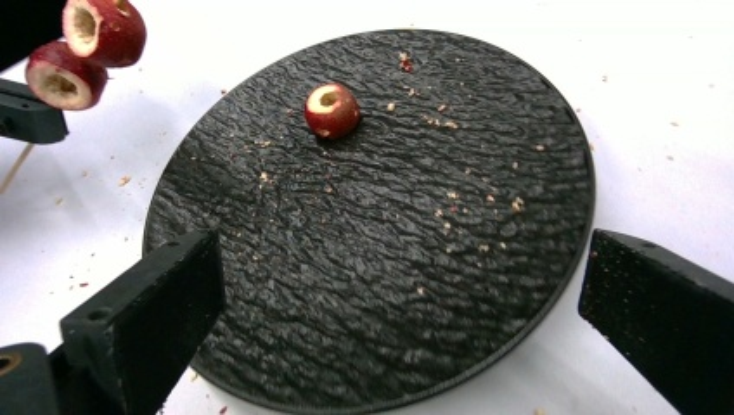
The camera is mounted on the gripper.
Question: Distance of the point at (331, 28) relative to the round black plate near (381, 260)? Reply in plain English.
Answer: The straight-line distance between the round black plate near (381, 260) and the point at (331, 28) is 8.1 in.

Question: Which object, the point at (367, 87) or the round black plate near (381, 260), has more distance to the camera? Reply in plain English.
Answer: Of the point at (367, 87) and the round black plate near (381, 260), the more distant from the viewpoint is the point at (367, 87).

Question: What depth would a depth sensor at the camera report for the point at (547, 31)? Reply in plain English.
Answer: Measured from the camera, the point at (547, 31) is 9.0 in away.

Question: What's the depth to the point at (450, 242)? Reply in plain English.
Answer: The point at (450, 242) sits 6.2 in from the camera.

Question: If you stretched a string from the point at (450, 242) straight to the point at (547, 31), how long would it be? Reply in plain English.
Answer: The point at (547, 31) lies at a distance from the point at (450, 242) of about 6.3 in.

Question: How far is the point at (296, 319) from me, looking through this camera? Reply in plain English.
Answer: The z-distance from the camera to the point at (296, 319) is 6.0 in.

Question: How far back from the lens is the point at (625, 71)? Reply in plain English.
Answer: From where the picture was taken, the point at (625, 71) is about 7.8 in away.

